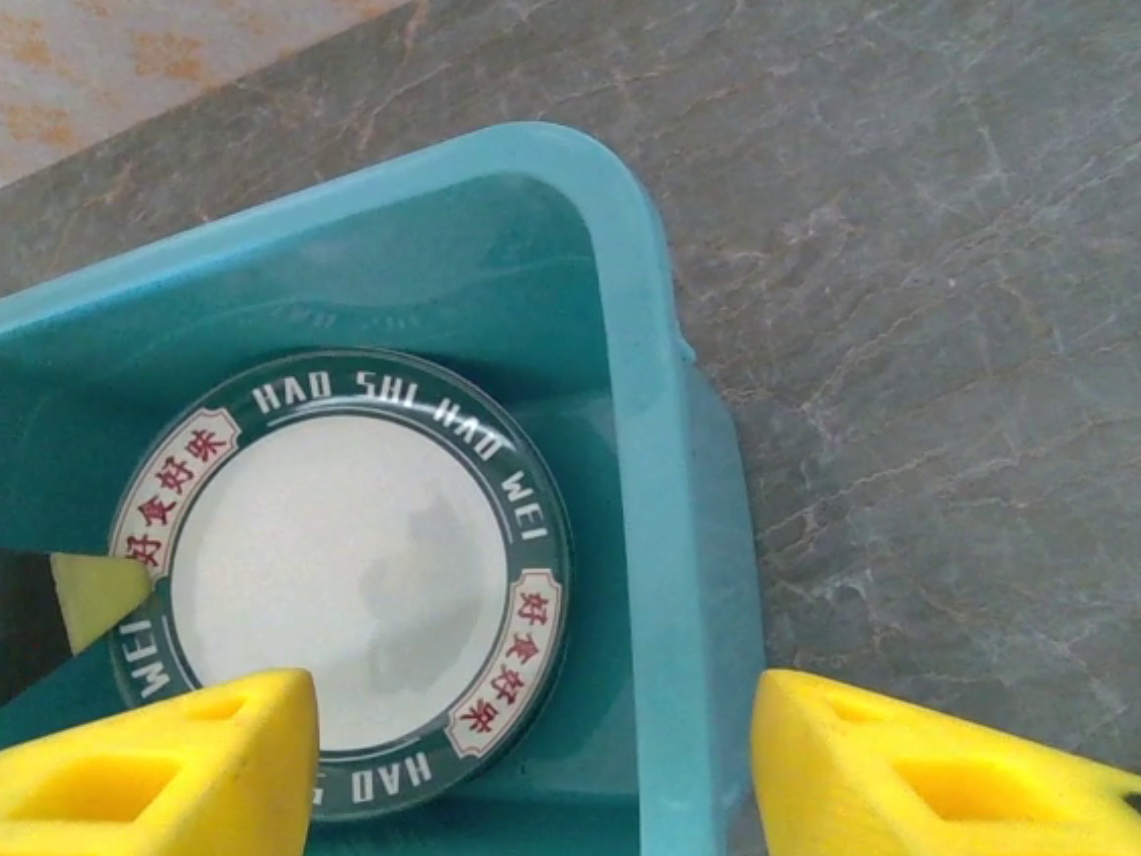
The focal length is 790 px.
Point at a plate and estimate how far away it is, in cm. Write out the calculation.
Position in the image: (348, 519)
Endpoints: (151, 451), (545, 695)
Span in the image = sqrt((545 - 151)^2 + (695 - 451)^2) = 463 px
Physical span: about 18.3 cm
Distance from the camera = focal length * physical span / span in the image = 790 * 18.3 / 463 = 31.2 cm
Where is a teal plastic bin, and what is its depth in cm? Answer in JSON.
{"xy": [496, 253], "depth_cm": 24.3}
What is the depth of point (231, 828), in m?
0.069
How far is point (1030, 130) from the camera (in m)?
0.315
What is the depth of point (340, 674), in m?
0.300
